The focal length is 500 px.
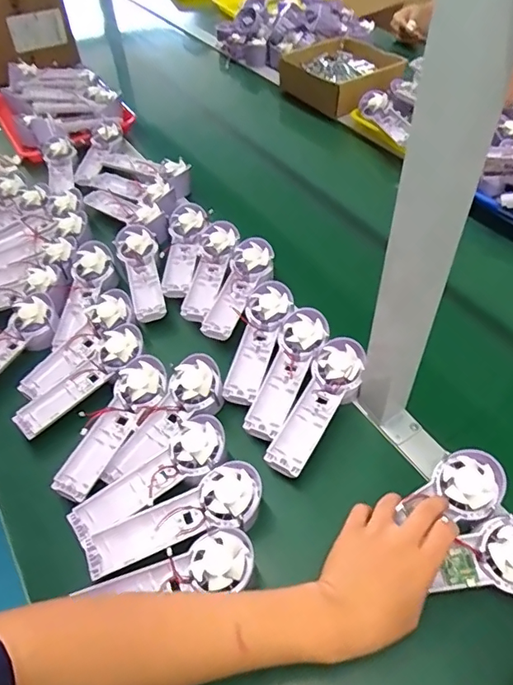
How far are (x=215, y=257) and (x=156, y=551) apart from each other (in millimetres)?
423

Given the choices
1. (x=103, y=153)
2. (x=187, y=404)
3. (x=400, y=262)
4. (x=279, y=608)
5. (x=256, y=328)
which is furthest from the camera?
(x=103, y=153)

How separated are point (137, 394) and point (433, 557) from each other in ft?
1.13

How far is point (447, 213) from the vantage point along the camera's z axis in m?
0.40

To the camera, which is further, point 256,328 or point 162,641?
point 256,328

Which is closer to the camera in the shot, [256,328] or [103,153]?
[256,328]

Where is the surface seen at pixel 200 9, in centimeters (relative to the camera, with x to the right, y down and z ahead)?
(-18.3, -109.4, 165.9)

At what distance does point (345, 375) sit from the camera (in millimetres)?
576

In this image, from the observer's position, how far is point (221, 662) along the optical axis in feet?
1.22

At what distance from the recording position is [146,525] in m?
0.49

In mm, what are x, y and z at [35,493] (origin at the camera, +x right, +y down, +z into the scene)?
(-246, 169, 563)

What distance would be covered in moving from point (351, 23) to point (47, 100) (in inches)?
31.75

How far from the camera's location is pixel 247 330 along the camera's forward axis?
2.138 feet

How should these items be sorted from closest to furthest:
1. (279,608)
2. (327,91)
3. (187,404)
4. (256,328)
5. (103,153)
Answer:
1. (279,608)
2. (187,404)
3. (256,328)
4. (103,153)
5. (327,91)

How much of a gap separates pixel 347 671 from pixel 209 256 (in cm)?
54.0

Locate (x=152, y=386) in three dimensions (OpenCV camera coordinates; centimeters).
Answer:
(-12.0, 5.1, 58.3)

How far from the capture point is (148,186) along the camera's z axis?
85.3 centimetres

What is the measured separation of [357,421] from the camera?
600mm

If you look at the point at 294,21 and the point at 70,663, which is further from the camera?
the point at 294,21

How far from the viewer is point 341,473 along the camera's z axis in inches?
23.56

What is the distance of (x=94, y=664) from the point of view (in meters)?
0.34

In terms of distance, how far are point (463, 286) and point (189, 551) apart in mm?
682

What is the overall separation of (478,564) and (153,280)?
52.7cm
